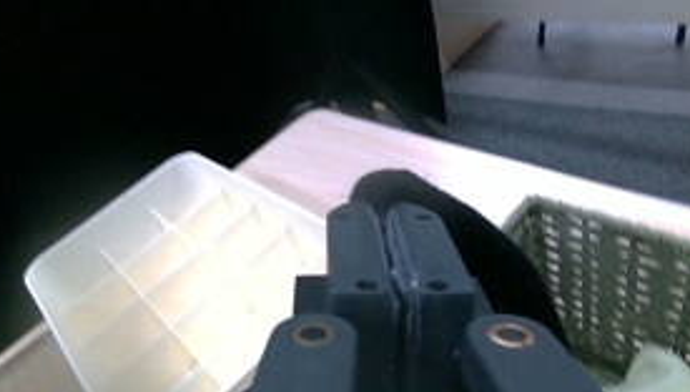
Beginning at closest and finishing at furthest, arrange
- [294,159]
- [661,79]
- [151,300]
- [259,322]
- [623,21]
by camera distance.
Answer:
1. [259,322]
2. [151,300]
3. [294,159]
4. [623,21]
5. [661,79]

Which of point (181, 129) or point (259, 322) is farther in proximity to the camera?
point (181, 129)

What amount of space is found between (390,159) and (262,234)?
0.160 m

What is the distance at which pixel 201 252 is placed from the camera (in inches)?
18.83

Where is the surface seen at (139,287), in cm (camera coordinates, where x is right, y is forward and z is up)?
(-18.7, 48.4, -8.3)

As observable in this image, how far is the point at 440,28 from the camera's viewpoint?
1919 millimetres

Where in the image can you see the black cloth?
(477,245)

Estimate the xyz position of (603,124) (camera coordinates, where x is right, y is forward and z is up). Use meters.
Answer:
(0.698, 1.496, 0.193)

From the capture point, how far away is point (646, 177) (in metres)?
1.307

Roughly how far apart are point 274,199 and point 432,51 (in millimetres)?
1074

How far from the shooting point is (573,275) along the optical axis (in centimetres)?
30.8

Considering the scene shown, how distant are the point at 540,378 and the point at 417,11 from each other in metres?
1.396

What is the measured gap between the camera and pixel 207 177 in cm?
54.7

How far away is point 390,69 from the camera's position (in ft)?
5.133

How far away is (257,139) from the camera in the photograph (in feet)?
5.522

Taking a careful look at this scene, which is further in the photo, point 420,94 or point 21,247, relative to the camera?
point 420,94

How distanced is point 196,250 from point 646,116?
1.375 metres

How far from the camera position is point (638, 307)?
28.8cm
